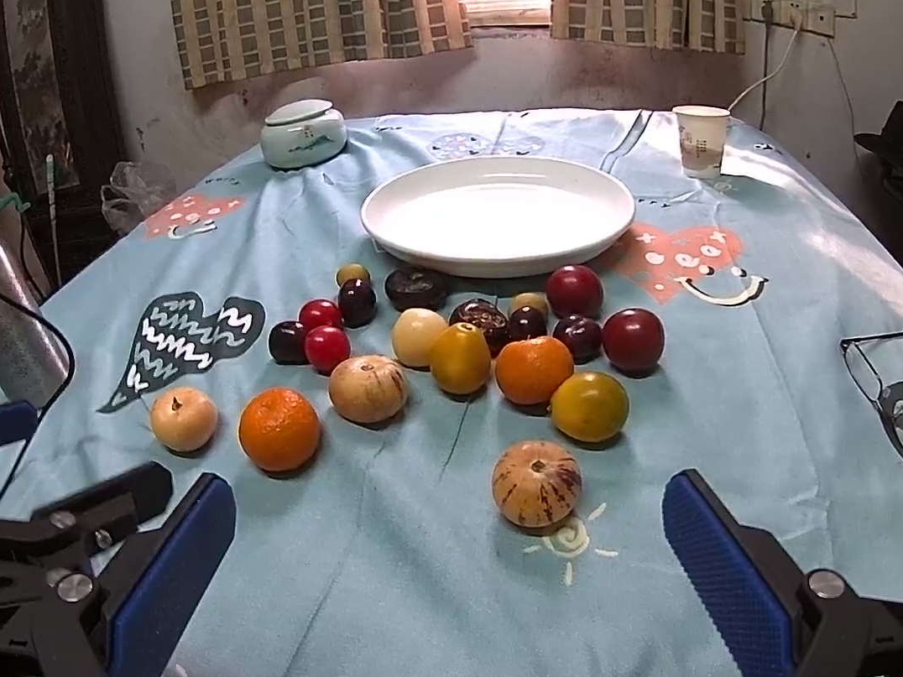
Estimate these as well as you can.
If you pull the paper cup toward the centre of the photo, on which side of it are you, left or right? left
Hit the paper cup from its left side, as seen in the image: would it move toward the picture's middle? no
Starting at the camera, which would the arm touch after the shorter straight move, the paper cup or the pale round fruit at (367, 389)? the pale round fruit
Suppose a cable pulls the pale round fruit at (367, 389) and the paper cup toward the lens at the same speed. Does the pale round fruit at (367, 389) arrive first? yes
